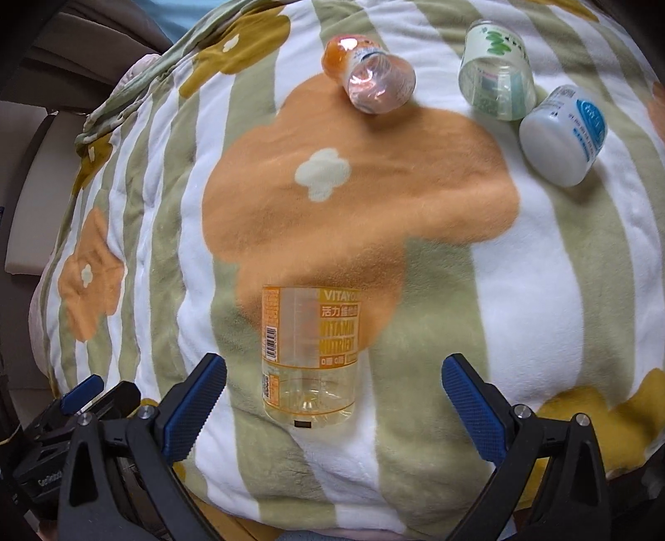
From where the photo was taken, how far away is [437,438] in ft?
0.424

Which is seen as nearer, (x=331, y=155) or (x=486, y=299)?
(x=486, y=299)

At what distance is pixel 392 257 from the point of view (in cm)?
16.4

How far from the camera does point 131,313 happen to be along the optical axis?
1.017 ft

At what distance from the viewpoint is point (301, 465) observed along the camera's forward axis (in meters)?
0.169

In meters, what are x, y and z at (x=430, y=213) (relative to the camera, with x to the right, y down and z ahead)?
(0.065, -0.047, 0.157)

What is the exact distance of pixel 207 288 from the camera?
0.233m

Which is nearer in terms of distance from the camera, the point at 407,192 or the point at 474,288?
the point at 474,288

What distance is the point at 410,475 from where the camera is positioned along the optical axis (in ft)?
0.420

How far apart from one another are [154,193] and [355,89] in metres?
0.334

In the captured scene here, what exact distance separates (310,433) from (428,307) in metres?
0.124

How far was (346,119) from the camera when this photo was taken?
7.53 inches

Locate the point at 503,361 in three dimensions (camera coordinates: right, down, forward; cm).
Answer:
(10.3, 4.6, 12.4)

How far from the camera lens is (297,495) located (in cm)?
16.8

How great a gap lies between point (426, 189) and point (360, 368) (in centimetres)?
13.1

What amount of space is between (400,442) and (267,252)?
0.573 feet

